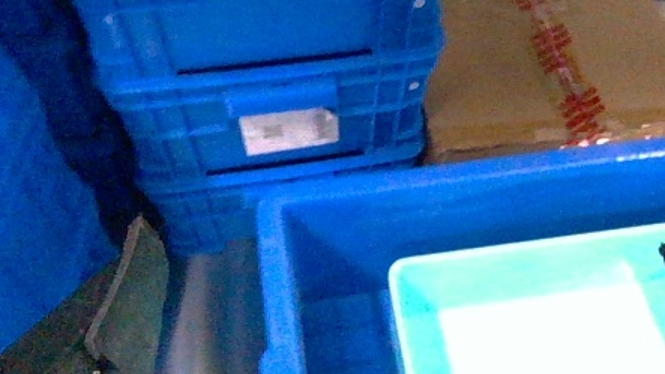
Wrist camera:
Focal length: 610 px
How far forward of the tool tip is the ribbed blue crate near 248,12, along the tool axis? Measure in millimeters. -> 399 millimeters
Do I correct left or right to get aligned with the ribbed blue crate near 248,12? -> left
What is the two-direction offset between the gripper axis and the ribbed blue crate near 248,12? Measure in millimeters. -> left by 105 millimeters, down by 109 millimeters
